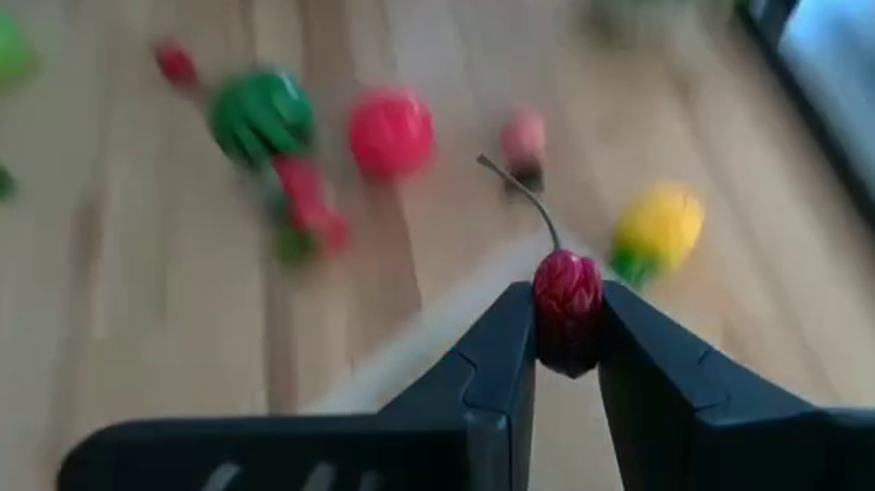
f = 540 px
direction to move the green fruit @ x=262, y=119 to reach the red stemmed fruit @ x=566, y=284, left or right: right
the depth move for the green fruit @ x=262, y=119 to reach the red stemmed fruit @ x=566, y=284, relative to the camera, is closer
The green fruit @ x=262, y=119 is the target; the vertical direction the red stemmed fruit @ x=566, y=284 needs to travel in the image is up.
